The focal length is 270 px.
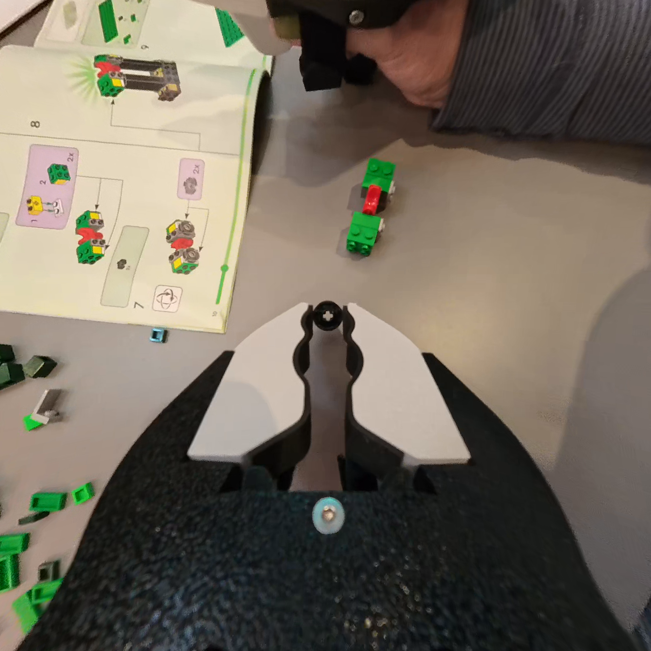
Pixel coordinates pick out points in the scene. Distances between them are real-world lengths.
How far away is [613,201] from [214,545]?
0.274 m

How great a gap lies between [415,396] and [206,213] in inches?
6.76

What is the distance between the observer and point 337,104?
0.196 meters

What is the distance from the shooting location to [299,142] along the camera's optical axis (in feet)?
0.623

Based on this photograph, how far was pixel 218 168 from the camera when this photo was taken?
0.178 m

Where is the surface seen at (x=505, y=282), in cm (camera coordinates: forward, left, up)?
(16.9, -11.2, 2.6)

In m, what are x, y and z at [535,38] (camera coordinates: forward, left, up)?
(0.138, -0.106, 0.145)

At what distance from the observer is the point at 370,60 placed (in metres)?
0.183

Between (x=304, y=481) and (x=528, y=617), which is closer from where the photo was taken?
(x=528, y=617)

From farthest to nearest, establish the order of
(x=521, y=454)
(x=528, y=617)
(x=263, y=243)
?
(x=263, y=243), (x=521, y=454), (x=528, y=617)

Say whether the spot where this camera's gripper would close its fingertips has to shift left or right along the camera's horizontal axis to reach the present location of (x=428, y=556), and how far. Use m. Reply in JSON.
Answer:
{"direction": "right", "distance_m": 0.017}

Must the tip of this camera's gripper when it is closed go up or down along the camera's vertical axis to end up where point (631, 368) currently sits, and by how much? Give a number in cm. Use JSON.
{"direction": "down", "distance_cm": 3.4}

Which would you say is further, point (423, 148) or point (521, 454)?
point (423, 148)

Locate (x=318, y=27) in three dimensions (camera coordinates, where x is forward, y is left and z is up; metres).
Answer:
(0.122, 0.003, 0.133)

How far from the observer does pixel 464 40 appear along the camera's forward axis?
14.1 cm

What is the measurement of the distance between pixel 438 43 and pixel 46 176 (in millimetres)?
250

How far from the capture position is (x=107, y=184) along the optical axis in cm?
17.9

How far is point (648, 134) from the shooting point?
0.532ft

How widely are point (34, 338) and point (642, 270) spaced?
0.373 meters

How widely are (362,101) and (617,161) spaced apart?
179 mm

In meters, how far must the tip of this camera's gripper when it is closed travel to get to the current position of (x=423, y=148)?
0.139

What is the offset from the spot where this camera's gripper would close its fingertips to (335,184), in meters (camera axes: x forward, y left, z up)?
(0.039, -0.006, 0.086)

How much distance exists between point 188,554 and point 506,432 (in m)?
0.073

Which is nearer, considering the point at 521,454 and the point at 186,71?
the point at 521,454

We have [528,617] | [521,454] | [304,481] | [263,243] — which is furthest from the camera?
[263,243]

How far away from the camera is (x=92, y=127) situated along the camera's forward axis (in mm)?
180

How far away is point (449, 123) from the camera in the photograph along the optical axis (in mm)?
176
